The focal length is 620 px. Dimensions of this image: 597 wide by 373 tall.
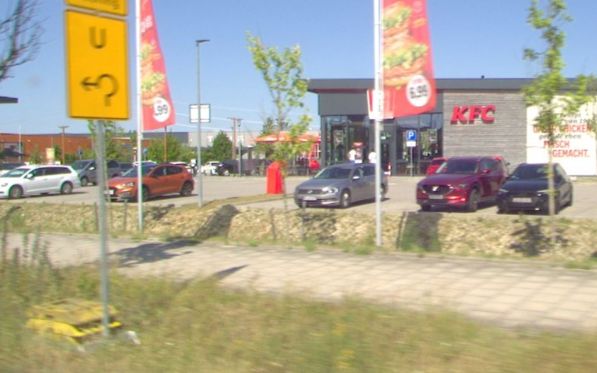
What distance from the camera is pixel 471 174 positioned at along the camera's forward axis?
1891 centimetres

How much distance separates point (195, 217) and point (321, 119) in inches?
871

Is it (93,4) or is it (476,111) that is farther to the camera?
(476,111)

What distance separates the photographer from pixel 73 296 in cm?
738

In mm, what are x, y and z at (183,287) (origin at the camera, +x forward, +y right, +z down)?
(7121, -1215, 1056)

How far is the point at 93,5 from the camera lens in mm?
5751

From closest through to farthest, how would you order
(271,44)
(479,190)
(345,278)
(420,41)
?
(345,278) → (420,41) → (271,44) → (479,190)

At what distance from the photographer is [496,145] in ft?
125

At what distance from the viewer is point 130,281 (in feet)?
24.6

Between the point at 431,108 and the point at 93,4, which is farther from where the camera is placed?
the point at 431,108

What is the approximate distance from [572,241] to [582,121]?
81.4ft

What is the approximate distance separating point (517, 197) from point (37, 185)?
2382cm

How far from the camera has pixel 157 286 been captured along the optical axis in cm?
706

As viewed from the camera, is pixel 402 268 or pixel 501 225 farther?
pixel 501 225

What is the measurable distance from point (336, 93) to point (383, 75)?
2995 centimetres

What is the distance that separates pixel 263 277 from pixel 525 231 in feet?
31.2

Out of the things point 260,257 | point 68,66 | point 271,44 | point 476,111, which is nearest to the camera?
point 68,66

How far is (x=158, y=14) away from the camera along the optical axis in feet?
19.1

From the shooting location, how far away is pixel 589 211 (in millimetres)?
17559

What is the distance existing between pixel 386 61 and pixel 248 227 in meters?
9.16

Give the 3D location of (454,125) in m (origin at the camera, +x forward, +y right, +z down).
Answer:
(39.18, 10.14, -3.83)

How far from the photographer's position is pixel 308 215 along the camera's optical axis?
65.8 ft

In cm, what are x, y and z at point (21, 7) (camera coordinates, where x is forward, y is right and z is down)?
(734, -295, -188)
